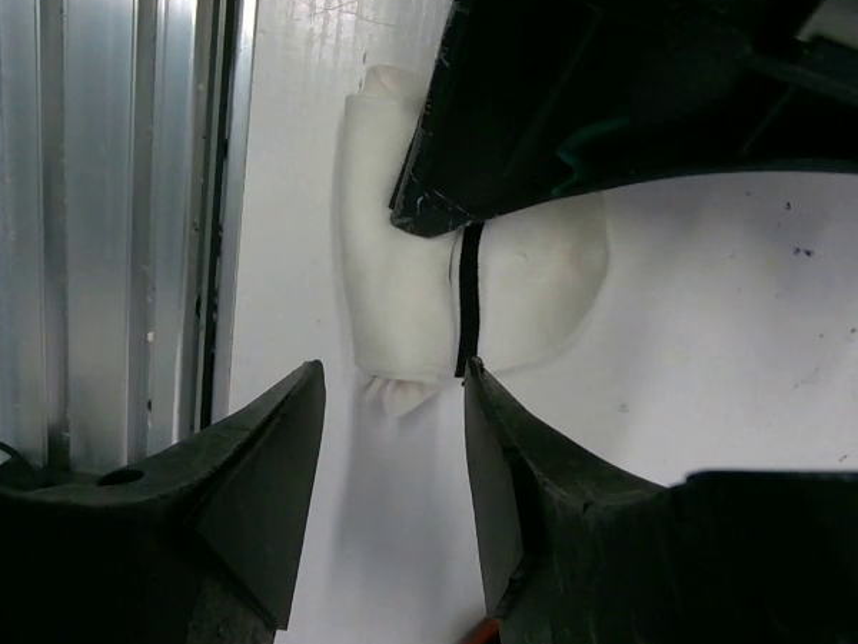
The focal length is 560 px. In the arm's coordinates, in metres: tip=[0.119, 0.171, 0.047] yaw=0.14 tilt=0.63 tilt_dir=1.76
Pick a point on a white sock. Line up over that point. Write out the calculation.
White sock: at (398, 304)
Going straight down, the gripper lands at: (397, 353)
Error right in the image ~ 0.000 m
Error up in the image ~ 0.015 m
Image right, in the arm's axes = (cos(yaw), sin(yaw)) = (cos(0.14), sin(0.14)) = (0.990, 0.140)
Image up, in the arm's axes = (-sin(yaw), cos(yaw)) = (-0.140, 0.990)
Move = error right * image right + error up * image up = 0.000 * (0.990, 0.140) + 0.015 * (-0.140, 0.990) = (-0.002, 0.015) m
New position = tip + move = (0.119, 0.171) + (-0.002, 0.015) = (0.117, 0.186) m
Distance to move = sqrt((-0.002)**2 + 0.015**2) = 0.015 m
Lined up already (within 0.02 m)? 0.015 < 0.02, so yes
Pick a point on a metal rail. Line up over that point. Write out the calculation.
Metal rail: at (87, 182)
Going straight down, the gripper lands at: (397, 353)
Error right in the image ~ -0.101 m
Error up in the image ~ 0.050 m
Image right, in the arm's axes = (cos(yaw), sin(yaw)) = (cos(0.14), sin(0.14)) = (0.990, 0.140)
Image up, in the arm's axes = (-sin(yaw), cos(yaw)) = (-0.140, 0.990)
Move = error right * image right + error up * image up = -0.101 * (0.990, 0.140) + 0.050 * (-0.140, 0.990) = (-0.107, 0.035) m
New position = tip + move = (0.119, 0.171) + (-0.107, 0.035) = (0.012, 0.206) m
Distance to move = sqrt((-0.107)**2 + 0.035**2) = 0.113 m
Lined up already (within 0.02 m)? 0.113 >= 0.02, so no
